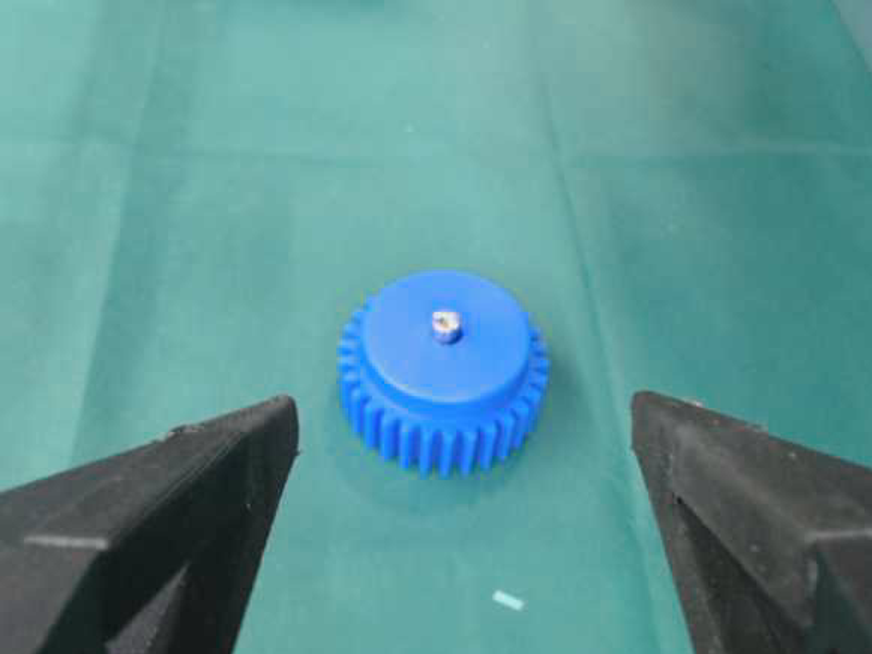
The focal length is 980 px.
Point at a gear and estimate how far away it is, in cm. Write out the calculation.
Pixel: (442, 356)
Endpoints: (339, 373), (548, 373)
Apparent size = 548 − 339 = 209 px
Actual size ≈ 9.1 cm
Distance = focal length × actual size ÷ apparent size = 980 × 9.1 ÷ 209 = 42.7 cm
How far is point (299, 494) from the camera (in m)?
0.407
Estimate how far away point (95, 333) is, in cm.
44.8
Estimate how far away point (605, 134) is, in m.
0.575
